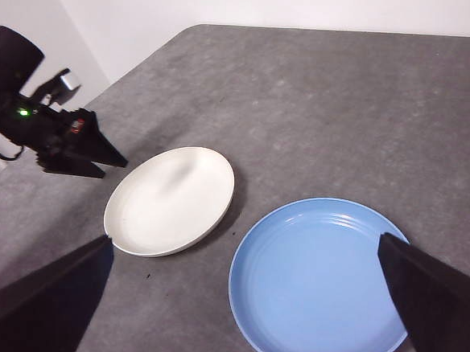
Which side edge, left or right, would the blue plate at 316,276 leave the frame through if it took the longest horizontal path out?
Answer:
left
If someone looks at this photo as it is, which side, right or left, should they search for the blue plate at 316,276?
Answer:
right
